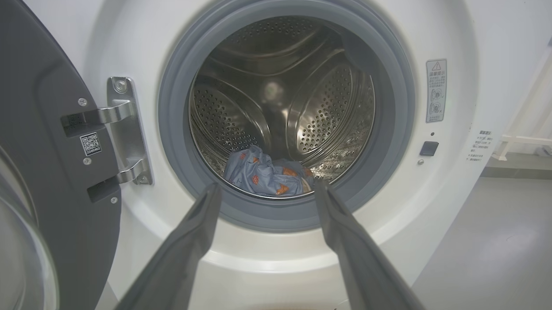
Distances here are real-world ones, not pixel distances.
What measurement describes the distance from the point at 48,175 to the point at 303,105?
20.74 inches

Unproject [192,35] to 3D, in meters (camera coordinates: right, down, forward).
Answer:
(-0.084, -0.121, 0.211)

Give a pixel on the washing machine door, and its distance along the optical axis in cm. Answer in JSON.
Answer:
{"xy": [35, 127], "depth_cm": 15.8}

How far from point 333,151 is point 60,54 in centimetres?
59.3

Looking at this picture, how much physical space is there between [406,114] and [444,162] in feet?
0.345

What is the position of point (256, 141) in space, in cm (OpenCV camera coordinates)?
(-6.1, -3.9, 64.4)

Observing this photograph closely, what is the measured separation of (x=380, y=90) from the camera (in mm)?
286

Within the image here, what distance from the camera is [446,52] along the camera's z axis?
0.802ft

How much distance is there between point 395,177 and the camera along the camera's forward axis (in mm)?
331

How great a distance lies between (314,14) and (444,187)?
30.6 cm

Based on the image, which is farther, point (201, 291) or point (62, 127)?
point (201, 291)

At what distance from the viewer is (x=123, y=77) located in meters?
0.227

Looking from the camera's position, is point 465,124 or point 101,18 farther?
point 465,124

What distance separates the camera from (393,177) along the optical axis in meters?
0.331

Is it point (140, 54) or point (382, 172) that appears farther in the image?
point (382, 172)

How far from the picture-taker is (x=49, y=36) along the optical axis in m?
0.157

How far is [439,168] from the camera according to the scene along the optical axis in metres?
0.319

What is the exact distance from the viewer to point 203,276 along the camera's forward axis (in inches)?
15.05
